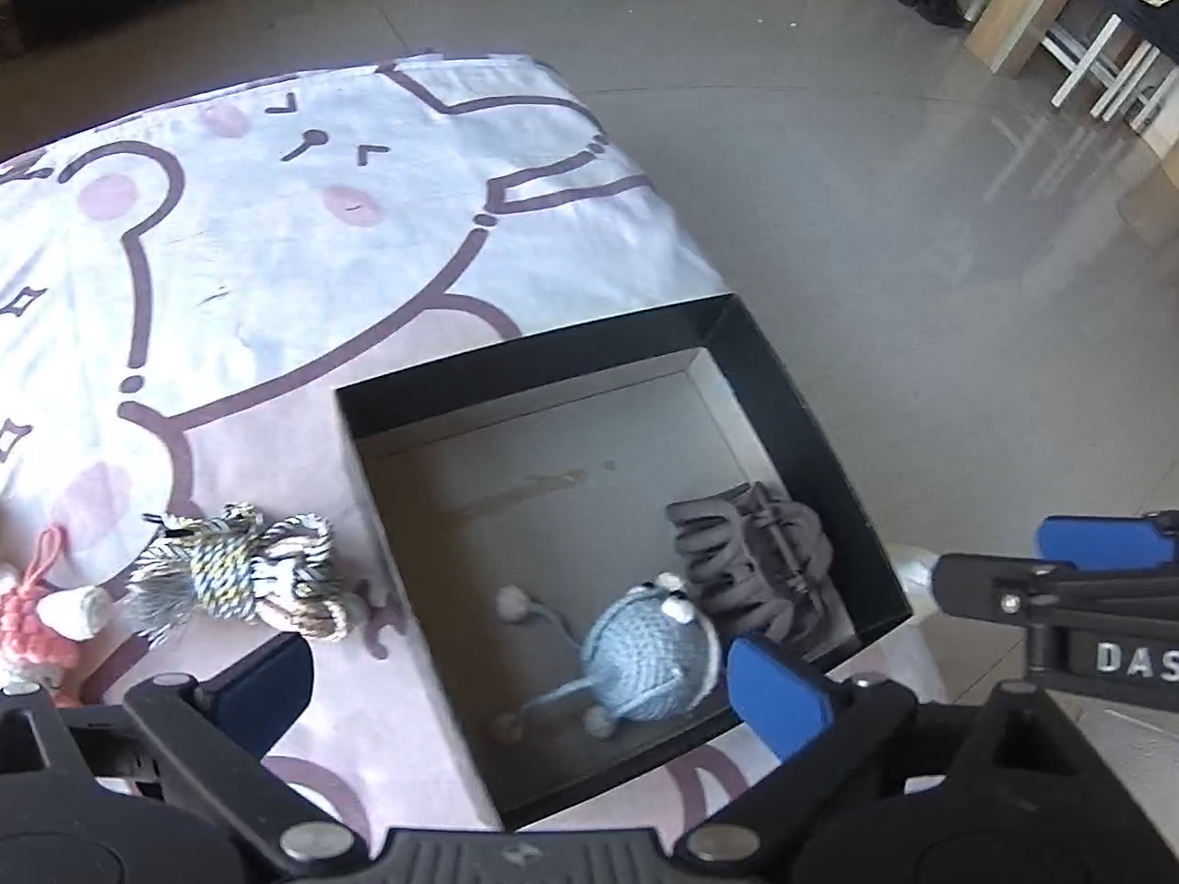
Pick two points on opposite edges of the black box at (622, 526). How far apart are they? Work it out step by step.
Physical size: about 20.1 cm
Edge pixels: (414, 615), (826, 440)
Size in the image = sqrt((826 - 414)^2 + (615 - 440)^2) = 448 px
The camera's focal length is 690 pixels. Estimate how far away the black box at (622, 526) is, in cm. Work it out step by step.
Depth = focal length * physical size / size in the image = 690 * 20.1 / 448 = 31.0 cm
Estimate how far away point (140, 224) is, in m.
0.370
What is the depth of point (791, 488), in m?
0.318
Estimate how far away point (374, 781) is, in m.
0.265
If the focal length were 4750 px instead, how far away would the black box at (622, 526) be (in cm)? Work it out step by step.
Depth = focal length * physical size / size in the image = 4750 * 20.1 / 448 = 213.1 cm
